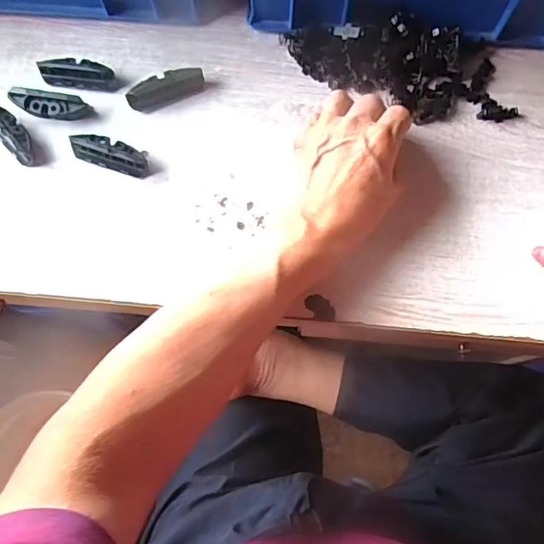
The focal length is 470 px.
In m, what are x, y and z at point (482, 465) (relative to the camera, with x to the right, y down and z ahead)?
(0.233, 0.214, 0.526)

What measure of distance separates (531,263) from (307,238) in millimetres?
197

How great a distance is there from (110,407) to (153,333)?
0.181ft

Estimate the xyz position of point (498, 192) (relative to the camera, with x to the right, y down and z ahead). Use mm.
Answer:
(198, -69, 415)

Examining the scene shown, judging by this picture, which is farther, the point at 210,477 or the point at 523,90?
the point at 210,477

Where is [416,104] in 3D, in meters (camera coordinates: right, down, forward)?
(0.131, -0.153, 0.432)

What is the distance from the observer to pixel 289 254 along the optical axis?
0.340m

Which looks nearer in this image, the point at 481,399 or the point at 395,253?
the point at 395,253

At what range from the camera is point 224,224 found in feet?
1.343

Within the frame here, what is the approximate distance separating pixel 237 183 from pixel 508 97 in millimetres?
265

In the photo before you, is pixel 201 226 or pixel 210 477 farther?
pixel 210 477

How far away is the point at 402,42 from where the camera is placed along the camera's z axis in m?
0.426

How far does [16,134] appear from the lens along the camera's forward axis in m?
0.419

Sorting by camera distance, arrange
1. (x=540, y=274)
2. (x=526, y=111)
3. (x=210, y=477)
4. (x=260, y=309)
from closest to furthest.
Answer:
(x=260, y=309), (x=540, y=274), (x=526, y=111), (x=210, y=477)

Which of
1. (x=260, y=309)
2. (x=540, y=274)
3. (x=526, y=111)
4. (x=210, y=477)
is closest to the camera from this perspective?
(x=260, y=309)

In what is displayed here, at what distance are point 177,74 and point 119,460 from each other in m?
0.332

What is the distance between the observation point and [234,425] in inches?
21.53

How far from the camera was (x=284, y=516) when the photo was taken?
1.376 feet

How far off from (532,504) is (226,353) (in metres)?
0.401

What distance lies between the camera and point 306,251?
34.5 centimetres

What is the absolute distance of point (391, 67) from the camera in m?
0.427

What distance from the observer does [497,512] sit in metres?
0.517

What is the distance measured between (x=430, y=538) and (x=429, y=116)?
18.21 inches
